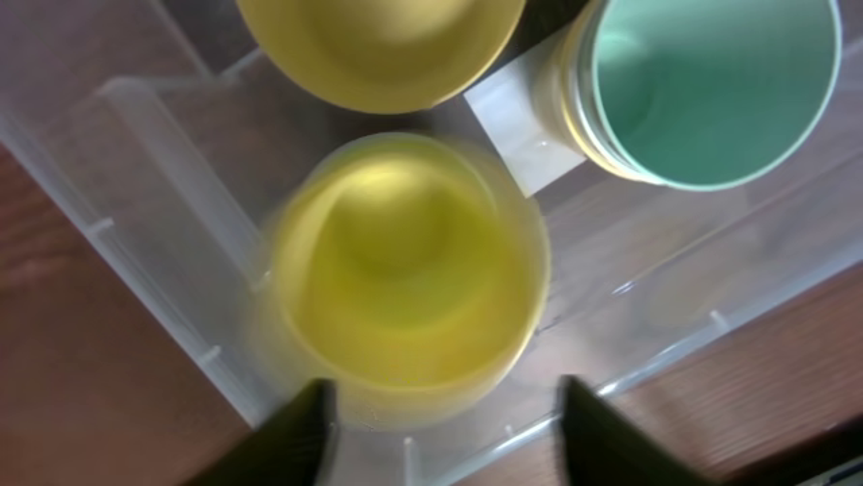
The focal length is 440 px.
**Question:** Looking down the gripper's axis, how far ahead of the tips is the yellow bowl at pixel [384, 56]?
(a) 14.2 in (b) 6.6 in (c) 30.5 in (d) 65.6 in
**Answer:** (b) 6.6 in

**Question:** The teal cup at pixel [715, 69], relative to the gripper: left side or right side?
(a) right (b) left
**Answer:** (a) right

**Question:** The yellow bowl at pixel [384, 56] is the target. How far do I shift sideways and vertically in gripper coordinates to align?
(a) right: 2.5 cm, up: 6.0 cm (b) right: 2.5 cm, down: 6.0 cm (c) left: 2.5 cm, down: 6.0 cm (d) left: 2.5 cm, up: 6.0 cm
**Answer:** (d) left: 2.5 cm, up: 6.0 cm

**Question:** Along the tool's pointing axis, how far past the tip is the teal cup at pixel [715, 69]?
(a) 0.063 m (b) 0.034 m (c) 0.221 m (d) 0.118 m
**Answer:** (d) 0.118 m

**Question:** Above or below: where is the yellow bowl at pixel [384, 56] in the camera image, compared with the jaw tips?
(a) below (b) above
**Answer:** (b) above

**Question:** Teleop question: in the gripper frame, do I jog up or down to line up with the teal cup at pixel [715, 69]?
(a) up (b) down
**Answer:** (a) up

